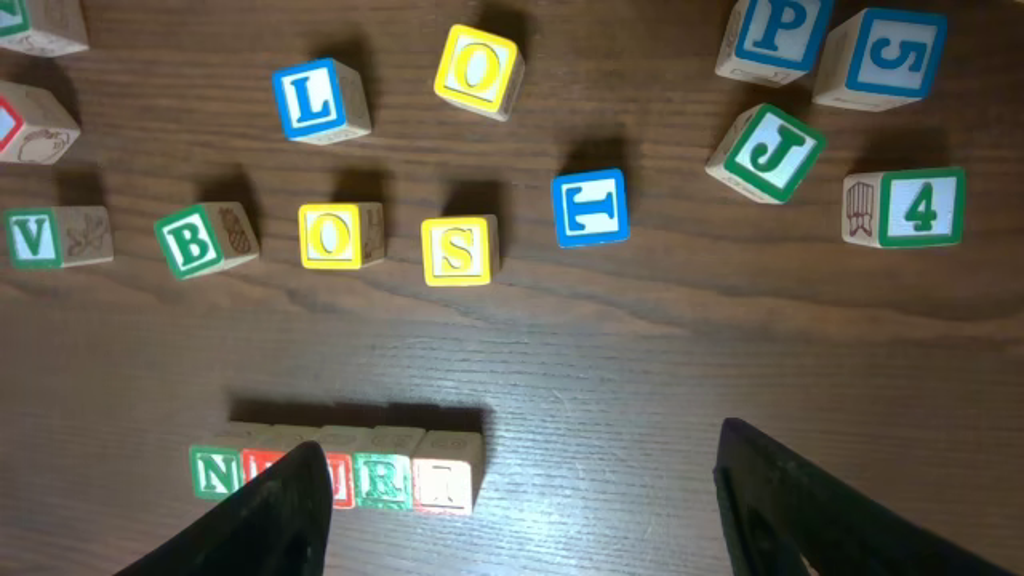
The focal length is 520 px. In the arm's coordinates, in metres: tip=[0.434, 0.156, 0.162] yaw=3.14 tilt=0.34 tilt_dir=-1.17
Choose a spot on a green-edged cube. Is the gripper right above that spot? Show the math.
Green-edged cube: at (381, 461)
Spot straight below the gripper: (556, 317)
Gap right in the image ≈ -0.084 m
Gap up in the image ≈ -0.070 m
Image right, in the arm's axes = (cos(yaw), sin(yaw)) = (cos(3.14), sin(3.14)) = (-1.000, 0.002)
Image up, in the arm's axes = (-sin(yaw), cos(yaw)) = (-0.002, -1.000)
Move = gap right * image right + gap up * image up = -0.084 * (-1.000, 0.002) + (-0.070) * (-0.002, -1.000) = (0.084, 0.070) m
Target = tip + move = (0.434, 0.156) + (0.084, 0.070) = (0.518, 0.226) m
Length of the move = sqrt(0.084^2 + 0.070^2) = 0.109 m
Lined up (within 0.02 m)? 0.109 >= 0.02, so no
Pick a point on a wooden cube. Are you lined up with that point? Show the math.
Wooden cube: at (450, 453)
Spot straight below the gripper: (556, 317)
Gap right in the image ≈ -0.050 m
Gap up in the image ≈ -0.066 m
Image right, in the arm's axes = (cos(yaw), sin(yaw)) = (cos(3.14), sin(3.14)) = (-1.000, 0.002)
Image up, in the arm's axes = (-sin(yaw), cos(yaw)) = (-0.002, -1.000)
Move = gap right * image right + gap up * image up = -0.050 * (-1.000, 0.002) + (-0.066) * (-0.002, -1.000) = (0.050, 0.066) m
Target = tip + move = (0.434, 0.156) + (0.050, 0.066) = (0.484, 0.222) m
Length of the move = sqrt(0.050^2 + 0.066^2) = 0.083 m
Lined up (within 0.02 m)? 0.083 >= 0.02, so no
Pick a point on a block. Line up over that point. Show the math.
Block: at (477, 82)
Spot straight below the gripper: (556, 317)
Gap right in the image ≈ -0.032 m
Gap up in the image ≈ 0.105 m
Image right, in the arm's axes = (cos(yaw), sin(yaw)) = (cos(3.14), sin(3.14)) = (-1.000, 0.002)
Image up, in the arm's axes = (-sin(yaw), cos(yaw)) = (-0.002, -1.000)
Move = gap right * image right + gap up * image up = -0.032 * (-1.000, 0.002) + 0.105 * (-0.002, -1.000) = (0.032, -0.105) m
Target = tip + move = (0.434, 0.156) + (0.032, -0.105) = (0.466, 0.051) m
Length of the move = sqrt(0.032^2 + (-0.105)^2) = 0.110 m
Lined up before moving (within 0.02 m)? 0.110 >= 0.02, so no
